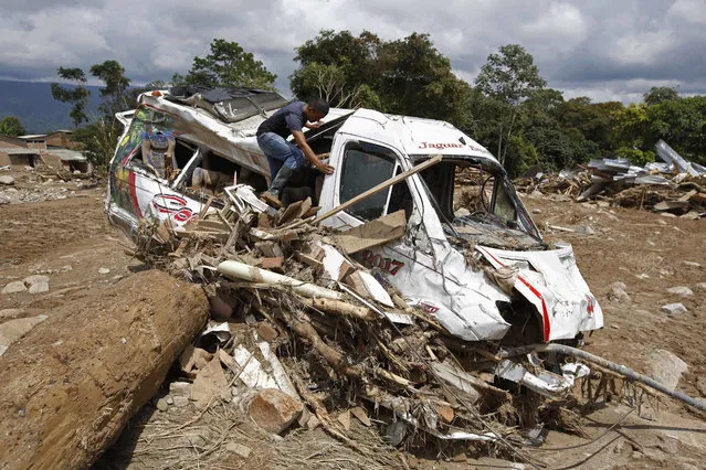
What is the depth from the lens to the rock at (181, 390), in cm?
403.5
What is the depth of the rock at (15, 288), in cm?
688.9
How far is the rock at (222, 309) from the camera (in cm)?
468.0
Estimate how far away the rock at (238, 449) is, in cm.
350.4
